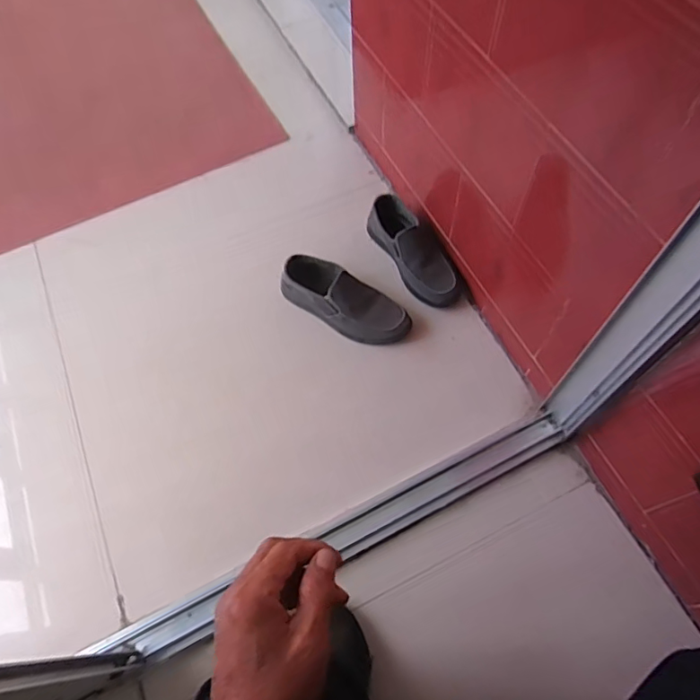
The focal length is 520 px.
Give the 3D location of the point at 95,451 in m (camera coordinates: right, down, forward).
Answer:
(-0.468, 0.187, 0.980)

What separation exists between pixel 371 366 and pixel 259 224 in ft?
1.489

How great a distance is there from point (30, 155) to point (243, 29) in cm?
67.7

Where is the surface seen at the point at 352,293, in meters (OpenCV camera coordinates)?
(0.005, -0.110, 1.016)

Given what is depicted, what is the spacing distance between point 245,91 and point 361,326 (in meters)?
0.805

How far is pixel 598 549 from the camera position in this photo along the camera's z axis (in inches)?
35.11

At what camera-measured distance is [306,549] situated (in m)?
0.370

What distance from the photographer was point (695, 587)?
75.7 centimetres

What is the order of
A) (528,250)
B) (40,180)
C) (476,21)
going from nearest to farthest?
1. (476,21)
2. (528,250)
3. (40,180)

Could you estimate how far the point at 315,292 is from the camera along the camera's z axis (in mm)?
1012

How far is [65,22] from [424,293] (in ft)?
4.517

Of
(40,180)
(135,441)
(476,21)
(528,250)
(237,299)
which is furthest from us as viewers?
(40,180)

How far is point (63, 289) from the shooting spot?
110.8cm

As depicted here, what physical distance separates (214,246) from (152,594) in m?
0.721

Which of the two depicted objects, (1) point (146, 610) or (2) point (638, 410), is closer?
(2) point (638, 410)

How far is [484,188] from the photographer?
0.869 metres

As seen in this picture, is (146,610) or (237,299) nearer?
(146,610)

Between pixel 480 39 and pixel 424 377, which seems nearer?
pixel 480 39

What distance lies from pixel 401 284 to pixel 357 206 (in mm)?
245

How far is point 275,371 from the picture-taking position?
1.063m

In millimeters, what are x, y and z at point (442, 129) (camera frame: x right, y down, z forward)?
(163, -388, 910)

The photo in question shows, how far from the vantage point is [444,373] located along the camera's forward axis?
101.7 centimetres

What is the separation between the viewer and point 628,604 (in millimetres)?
861
